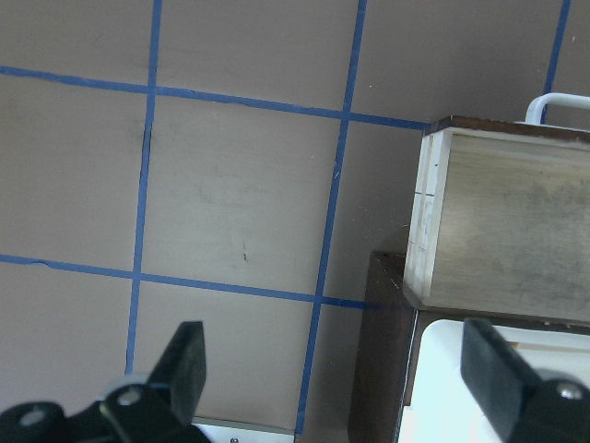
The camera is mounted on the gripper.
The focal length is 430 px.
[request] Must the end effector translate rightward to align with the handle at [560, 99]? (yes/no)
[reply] yes
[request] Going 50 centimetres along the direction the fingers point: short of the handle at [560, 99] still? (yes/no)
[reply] no
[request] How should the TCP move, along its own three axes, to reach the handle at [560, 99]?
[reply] 20.8 centimetres to the right, then 9.7 centimetres up, then 24.5 centimetres forward
